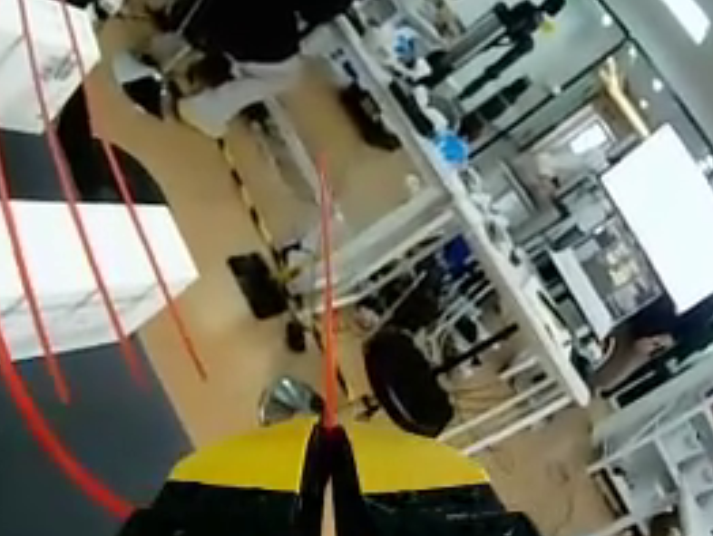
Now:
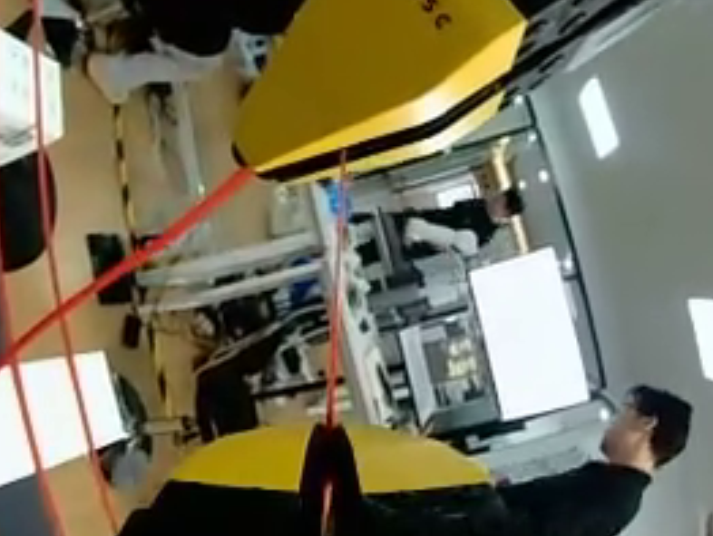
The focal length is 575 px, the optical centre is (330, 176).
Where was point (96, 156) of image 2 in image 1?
[216, 190]
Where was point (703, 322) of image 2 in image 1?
out of view
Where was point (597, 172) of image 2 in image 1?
[700, 58]
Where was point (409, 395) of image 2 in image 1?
[580, 314]
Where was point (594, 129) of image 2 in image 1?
[683, 18]
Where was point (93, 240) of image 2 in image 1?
[235, 263]
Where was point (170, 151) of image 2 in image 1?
[286, 166]
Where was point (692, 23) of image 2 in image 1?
out of view
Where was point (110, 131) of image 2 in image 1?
[222, 165]
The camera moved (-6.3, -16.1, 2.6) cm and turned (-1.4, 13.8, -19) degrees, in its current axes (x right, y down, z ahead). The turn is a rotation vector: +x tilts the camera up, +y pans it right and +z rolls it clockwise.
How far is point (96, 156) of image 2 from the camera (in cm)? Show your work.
In image 1: (216, 190)
Lens distortion: too large to triangulate
Estimated depth ≈ 196.4 cm
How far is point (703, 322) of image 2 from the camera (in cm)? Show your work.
In image 1: out of view, so can't triangulate
Estimated depth ≈ 310.3 cm
